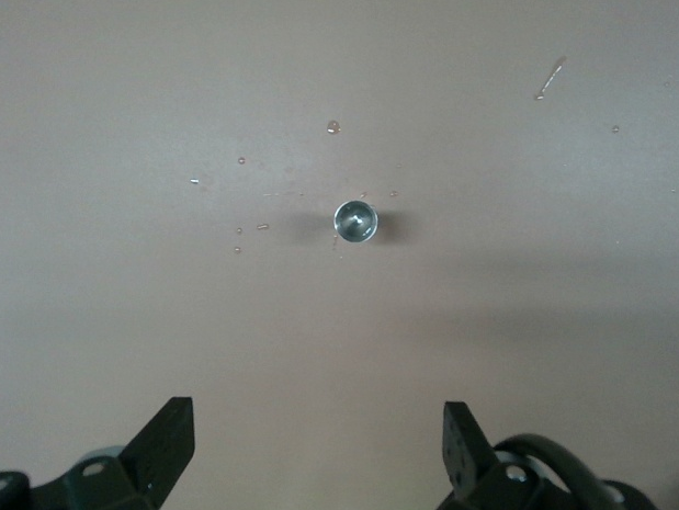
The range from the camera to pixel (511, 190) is 566 millimeters.
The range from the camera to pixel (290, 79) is 571 millimeters.
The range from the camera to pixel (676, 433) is 589 millimeters.
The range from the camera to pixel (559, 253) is 571 millimeters.
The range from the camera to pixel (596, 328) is 580 millimeters.
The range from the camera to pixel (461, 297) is 589 millimeters.
